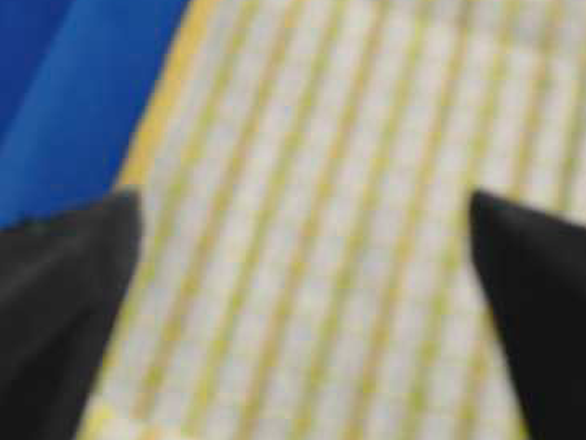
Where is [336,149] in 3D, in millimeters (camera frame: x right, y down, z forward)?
(12, -20, 298)

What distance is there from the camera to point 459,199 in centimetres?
29.2

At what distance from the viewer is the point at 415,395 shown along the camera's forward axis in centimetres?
26.9

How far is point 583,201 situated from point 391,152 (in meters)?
0.055

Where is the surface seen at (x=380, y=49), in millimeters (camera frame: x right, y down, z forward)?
(26, -52, 312)

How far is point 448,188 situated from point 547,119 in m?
0.037

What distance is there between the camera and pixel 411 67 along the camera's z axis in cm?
31.0

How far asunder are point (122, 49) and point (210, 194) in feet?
0.182

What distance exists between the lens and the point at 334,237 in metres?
0.287

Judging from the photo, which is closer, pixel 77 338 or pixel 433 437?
pixel 77 338

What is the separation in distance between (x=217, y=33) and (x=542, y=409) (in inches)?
8.20

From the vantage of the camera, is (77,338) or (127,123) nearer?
(77,338)

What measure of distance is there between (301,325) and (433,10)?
11.0cm

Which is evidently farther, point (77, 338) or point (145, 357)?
point (145, 357)

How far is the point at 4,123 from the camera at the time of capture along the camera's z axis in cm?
29.7

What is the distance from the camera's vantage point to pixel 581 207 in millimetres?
289

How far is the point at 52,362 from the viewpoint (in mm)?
131

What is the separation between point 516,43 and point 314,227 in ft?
0.286

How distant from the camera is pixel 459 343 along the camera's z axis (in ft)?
0.901

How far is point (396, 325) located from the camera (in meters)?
0.276

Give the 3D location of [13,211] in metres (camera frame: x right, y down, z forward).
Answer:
(-0.076, -0.002, 0.284)
